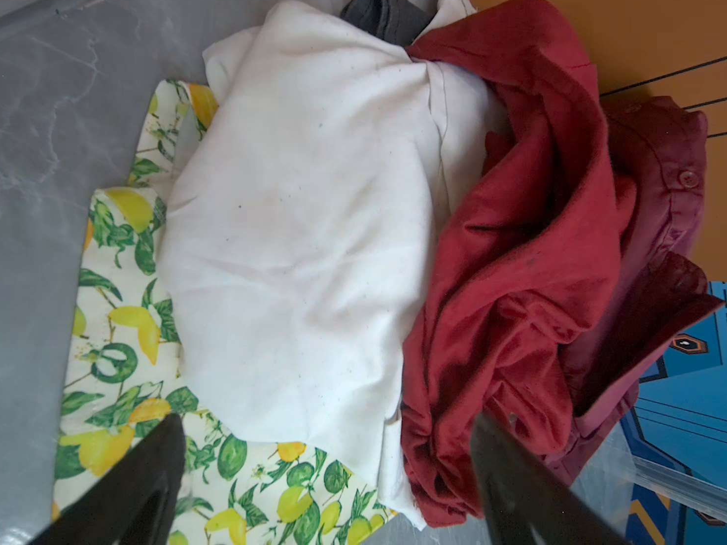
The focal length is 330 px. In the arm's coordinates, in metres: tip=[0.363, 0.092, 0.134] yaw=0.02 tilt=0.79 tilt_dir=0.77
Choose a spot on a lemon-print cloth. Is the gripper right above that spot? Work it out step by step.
Lemon-print cloth: at (114, 337)
Going straight down, the gripper lands at: (220, 357)
Offset right in the image ≈ -0.045 m
Offset up in the image ≈ 0.012 m
Image right, in the arm's axes = (cos(yaw), sin(yaw)) = (cos(0.02), sin(0.02)) = (1.000, 0.020)
Image up, in the arm's axes = (-sin(yaw), cos(yaw)) = (-0.020, 1.000)
Move = offset right · image right + offset up · image up = -0.045 · (1.000, 0.020) + 0.012 · (-0.020, 1.000) = (-0.045, 0.011) m
Target = tip + move = (0.363, 0.092) + (-0.045, 0.011) = (0.318, 0.103) m
Length of the move = √((-0.045)² + 0.011²) = 0.046 m
Lined up (within 0.02 m)? 0.046 ≥ 0.02, so no
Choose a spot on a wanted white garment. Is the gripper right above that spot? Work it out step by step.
Wanted white garment: at (303, 235)
Going straight down, the gripper lands at: (220, 357)
Offset right in the image ≈ 0.038 m
Offset up in the image ≈ 0.059 m
Image right, in the arm's axes = (cos(yaw), sin(yaw)) = (cos(0.02), sin(0.02)) = (1.000, 0.020)
Image up, in the arm's axes = (-sin(yaw), cos(yaw)) = (-0.020, 1.000)
Move = offset right · image right + offset up · image up = 0.038 · (1.000, 0.020) + 0.059 · (-0.020, 1.000) = (0.037, 0.060) m
Target = tip + move = (0.363, 0.092) + (0.037, 0.060) = (0.400, 0.152) m
Length of the move = √(0.037² + 0.060²) = 0.070 m
Lined up (within 0.02 m)? 0.070 ≥ 0.02, so no
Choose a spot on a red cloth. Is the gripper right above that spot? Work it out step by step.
Red cloth: at (524, 260)
Going straight down, the gripper lands at: (220, 357)
Offset right in the image ≈ 0.124 m
Offset up in the image ≈ 0.046 m
Image right, in the arm's axes = (cos(yaw), sin(yaw)) = (cos(0.02), sin(0.02)) = (1.000, 0.020)
Image up, in the arm's axes = (-sin(yaw), cos(yaw)) = (-0.020, 1.000)
Move = offset right · image right + offset up · image up = 0.124 · (1.000, 0.020) + 0.046 · (-0.020, 1.000) = (0.123, 0.048) m
Target = tip + move = (0.363, 0.092) + (0.123, 0.048) = (0.486, 0.140) m
Length of the move = √(0.123² + 0.048²) = 0.132 m
Lined up (within 0.02 m)? 0.132 ≥ 0.02, so no
